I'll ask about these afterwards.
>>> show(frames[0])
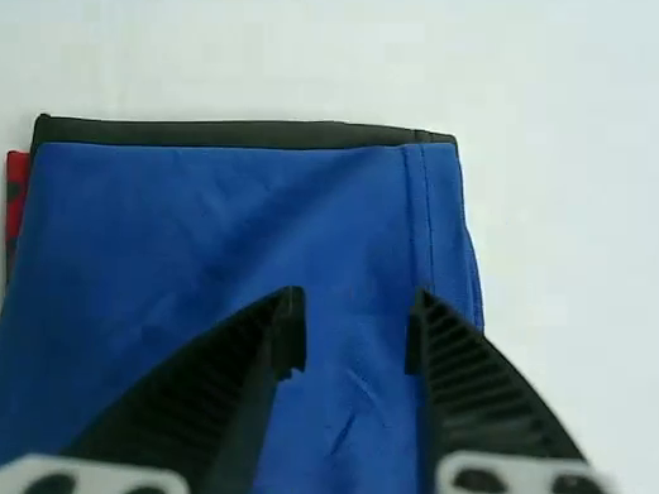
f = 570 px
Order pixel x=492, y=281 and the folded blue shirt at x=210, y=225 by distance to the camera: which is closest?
the folded blue shirt at x=210, y=225
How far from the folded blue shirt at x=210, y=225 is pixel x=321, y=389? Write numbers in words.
seventy-one millimetres
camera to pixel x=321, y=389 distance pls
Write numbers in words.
one hundred ninety-four millimetres
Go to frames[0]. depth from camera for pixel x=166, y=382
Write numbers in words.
ninety-eight millimetres
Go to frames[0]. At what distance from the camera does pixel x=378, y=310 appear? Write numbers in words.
two hundred three millimetres
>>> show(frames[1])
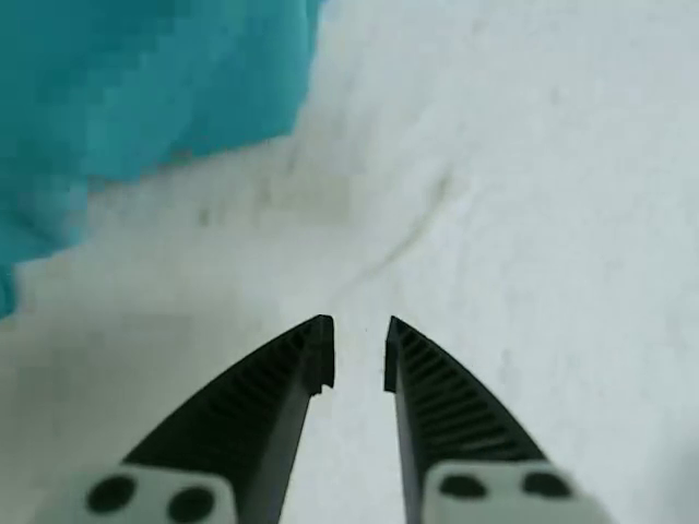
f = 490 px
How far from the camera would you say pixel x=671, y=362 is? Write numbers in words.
one hundred seventy-three millimetres
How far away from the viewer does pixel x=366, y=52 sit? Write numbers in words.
one hundred sixty-two millimetres
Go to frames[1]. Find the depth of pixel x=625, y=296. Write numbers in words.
one hundred seventy millimetres
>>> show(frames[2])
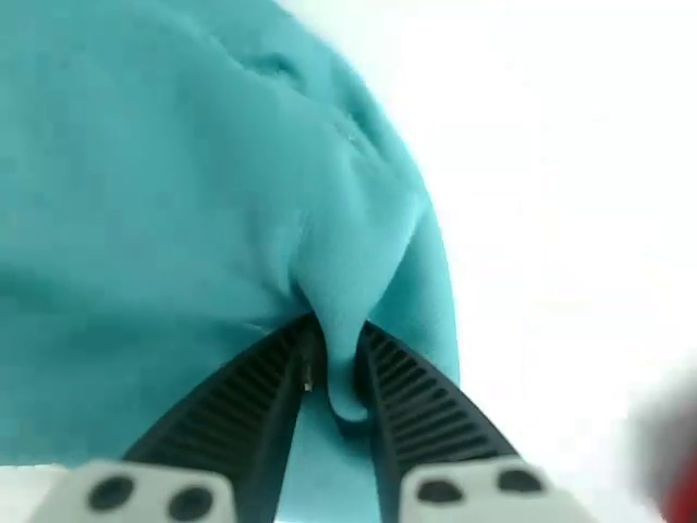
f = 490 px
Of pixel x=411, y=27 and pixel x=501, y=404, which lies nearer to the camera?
pixel x=411, y=27
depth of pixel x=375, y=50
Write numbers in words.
one hundred eighty-two millimetres
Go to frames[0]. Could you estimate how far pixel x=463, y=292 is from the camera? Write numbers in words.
two hundred four millimetres
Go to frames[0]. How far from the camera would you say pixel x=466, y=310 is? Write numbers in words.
two hundred two millimetres
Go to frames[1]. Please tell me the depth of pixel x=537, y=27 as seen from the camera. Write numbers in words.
one hundred sixty-five millimetres
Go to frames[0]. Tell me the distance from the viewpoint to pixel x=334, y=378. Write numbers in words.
one hundred ninety-six millimetres
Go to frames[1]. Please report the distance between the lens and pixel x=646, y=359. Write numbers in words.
one hundred seventy-two millimetres
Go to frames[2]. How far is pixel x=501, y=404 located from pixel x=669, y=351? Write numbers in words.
seventy-four millimetres
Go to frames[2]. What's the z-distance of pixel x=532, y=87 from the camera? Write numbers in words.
one hundred eighty-six millimetres
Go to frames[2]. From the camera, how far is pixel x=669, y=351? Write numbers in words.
two hundred seven millimetres
